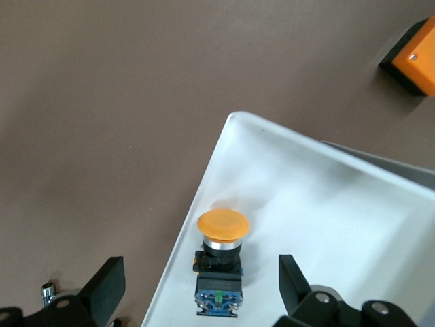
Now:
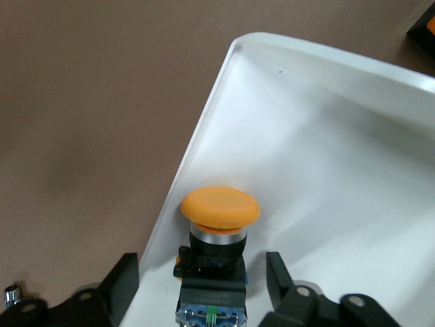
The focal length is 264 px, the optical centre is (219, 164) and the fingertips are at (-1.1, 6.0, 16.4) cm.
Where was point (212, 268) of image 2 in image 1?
[219, 265]
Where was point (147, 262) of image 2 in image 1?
[172, 262]
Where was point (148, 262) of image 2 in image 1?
[173, 262]
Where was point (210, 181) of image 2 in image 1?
[216, 205]
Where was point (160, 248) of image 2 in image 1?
[182, 252]
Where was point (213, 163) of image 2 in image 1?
[218, 194]
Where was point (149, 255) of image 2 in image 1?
[174, 257]
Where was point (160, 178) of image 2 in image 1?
[172, 189]
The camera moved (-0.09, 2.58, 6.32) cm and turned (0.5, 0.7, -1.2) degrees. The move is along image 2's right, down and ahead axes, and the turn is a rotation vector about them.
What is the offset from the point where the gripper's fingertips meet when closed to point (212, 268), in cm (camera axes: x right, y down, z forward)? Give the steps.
Same point in image 1: (219, 265)
Lens distortion: small
Without the rotation = (219, 265) rotated by (-0.5, -0.7, 1.2) degrees = (214, 268)
Shift in x = 214 - 212 = 2 px, too small to triangulate
Depth: about 13.0 cm
Right of the camera = (x - centre x) * depth / focal length = (212 - 219) * 13.0 / 264 = -0.3 cm
Down from the camera = (y - centre y) * depth / focal length = (268 - 164) * 13.0 / 264 = 5.1 cm
Offset = (right, down, depth) - fingertips = (-0.3, 5.1, 13.0) - (-1.1, 6.0, 16.4) = (0.8, -0.9, -3.4) cm
Is that point where the fingertips would close? maybe
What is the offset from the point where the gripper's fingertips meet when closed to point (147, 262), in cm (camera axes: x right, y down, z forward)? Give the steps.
Same point in image 1: (172, 262)
Lens distortion: small, but the shift is too small to rely on once the turn is undone
Depth: about 16.2 cm
Right of the camera = (x - centre x) * depth / focal length = (147 - 219) * 16.2 / 264 = -4.4 cm
Down from the camera = (y - centre y) * depth / focal length = (262 - 164) * 16.2 / 264 = 6.0 cm
Offset = (right, down, depth) - fingertips = (-4.4, 6.0, 16.2) - (-1.1, 6.0, 16.4) = (-3.3, 0.0, -0.2) cm
Is that point where the fingertips would close? maybe
